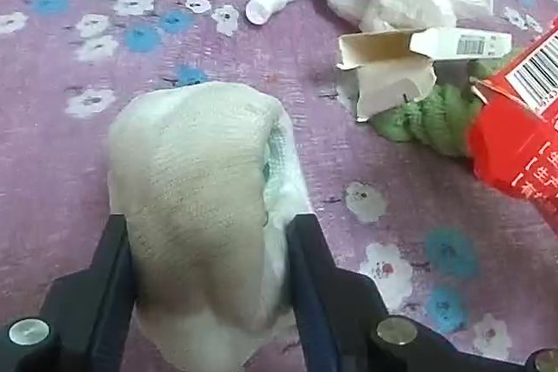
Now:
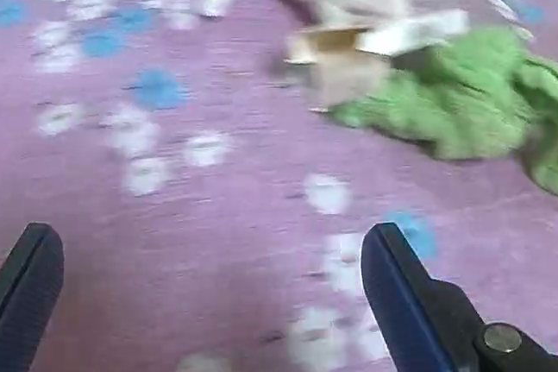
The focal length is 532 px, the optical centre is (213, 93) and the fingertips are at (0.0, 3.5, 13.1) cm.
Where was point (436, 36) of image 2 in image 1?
[483, 53]
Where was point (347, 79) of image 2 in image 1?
[392, 86]
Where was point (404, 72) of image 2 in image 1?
[449, 86]
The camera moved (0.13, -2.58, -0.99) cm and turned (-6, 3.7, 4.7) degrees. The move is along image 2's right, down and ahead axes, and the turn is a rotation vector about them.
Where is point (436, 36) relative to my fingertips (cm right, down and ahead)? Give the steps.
Same point in image 1: (483, 53)
Lens distortion: large, but it has little effect on this depth
Corrected for the turn = (483, 53) rotated by (6, -3.7, -4.7) degrees = (439, -22)
Disparity in y = -22 - 36 = -58 px
Pixels from centre = -22 - 93 = -115 px
Depth = (focal length * move down - pixels from centre * move ahead) / disparity = (532 * (-2.58) - (-115) * (-0.99)) / (-58) = (-1372.56 - 113.85) / (-58) = -1486.41 / (-58) = 25.6 cm
Right of the camera: about 11.5 cm
Down from the camera: about -2.9 cm
Offset = (right, down, depth) - fingertips = (11.5, -2.9, 25.6) - (0.0, 3.5, 13.1) = (11.5, -6.4, 12.5) cm
Would closing now pinch that exact spot? no
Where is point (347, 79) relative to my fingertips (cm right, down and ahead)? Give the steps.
Same point in image 1: (392, 86)
Lens distortion: small
Corrected for the turn = (392, 86) rotated by (6, -3.7, -4.7) degrees = (352, 18)
Disparity in y = 18 - 79 = -61 px
Pixels from centre = 18 - 93 = -75 px
Depth = (focal length * move down - pixels from centre * move ahead) / disparity = (532 * (-2.58) - (-75) * (-0.99)) / (-61) = (-1372.56 - 74.25) / (-61) = -1446.81 / (-61) = 23.7 cm
Right of the camera: about 6.1 cm
Down from the camera: about -0.6 cm
Offset = (right, down, depth) - fingertips = (6.1, -0.6, 23.7) - (0.0, 3.5, 13.1) = (6.1, -4.1, 10.6) cm
Would closing now pinch that exact spot? no
